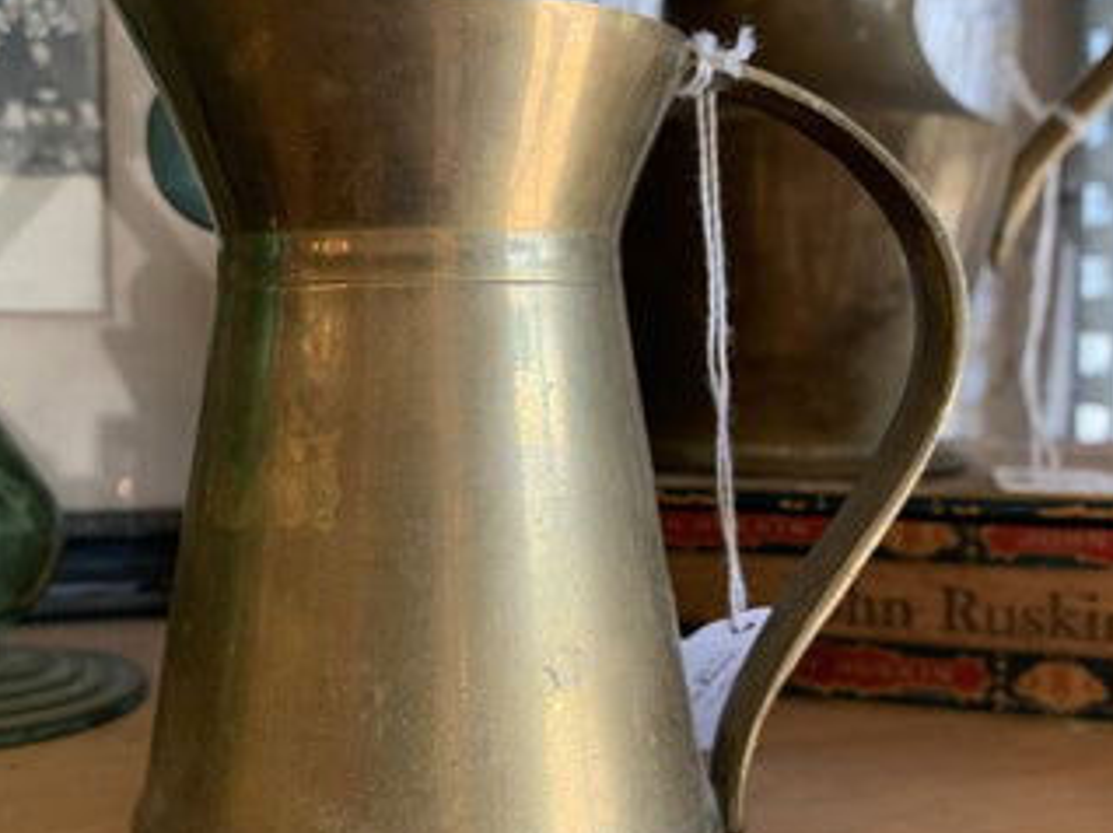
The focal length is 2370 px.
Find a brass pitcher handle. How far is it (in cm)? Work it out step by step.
Position in the image: (894, 446)
Opposite edges: (740, 831), (894, 159)
Size in the image = √((894 - 740)² + (831 - 159)²) = 689 px
Real size ≈ 8.8 cm
Distance = focal length · real size / size in the image = 2370 · 8.8 / 689 = 30.3 cm
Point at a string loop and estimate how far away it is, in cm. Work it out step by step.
Position in the image: (715, 285)
Opposite edges: (708, 33), (736, 628)
Size in the image = √((736 - 708)² + (628 - 33)²) = 596 px
Real size ≈ 7.5 cm
Distance = focal length · real size / size in the image = 2370 · 7.5 / 596 = 29.8 cm
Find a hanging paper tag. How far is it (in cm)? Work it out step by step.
Position in the image: (715, 666)
Opposite edges: (698, 747), (747, 610)
Size in the image = √((747 - 698)² + (747 - 610)²) = 145 px
Real size ≈ 2.1 cm
Distance = focal length · real size / size in the image = 2370 · 2.1 / 145 = 34.3 cm
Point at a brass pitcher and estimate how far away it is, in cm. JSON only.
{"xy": [439, 509], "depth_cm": 28.1}
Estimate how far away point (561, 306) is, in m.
0.29
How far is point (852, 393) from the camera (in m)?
0.43
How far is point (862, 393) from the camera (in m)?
0.43
